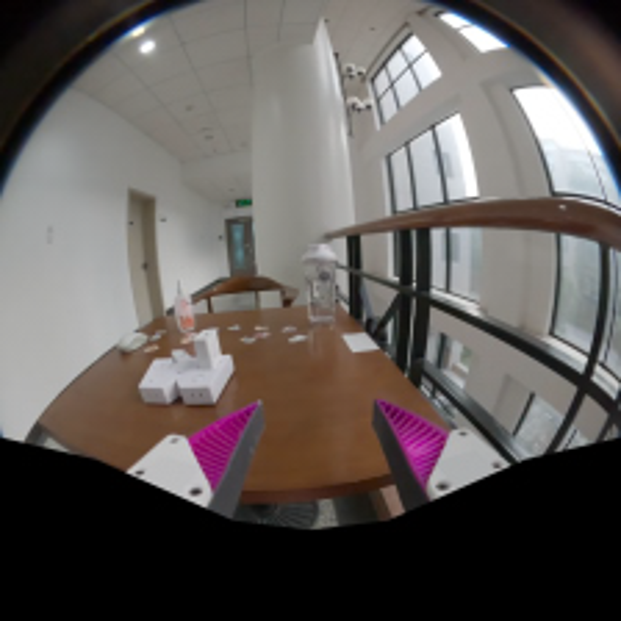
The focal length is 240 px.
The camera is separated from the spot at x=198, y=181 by 4.51 metres.
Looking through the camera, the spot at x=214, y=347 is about 0.37 metres away.
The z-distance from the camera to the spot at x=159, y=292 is 3.47 metres.
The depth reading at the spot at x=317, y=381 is 0.38 metres.
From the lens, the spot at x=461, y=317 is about 0.44 metres away.
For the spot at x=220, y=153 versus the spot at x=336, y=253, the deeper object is the spot at x=220, y=153.
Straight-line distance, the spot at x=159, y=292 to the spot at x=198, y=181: 2.83 metres.
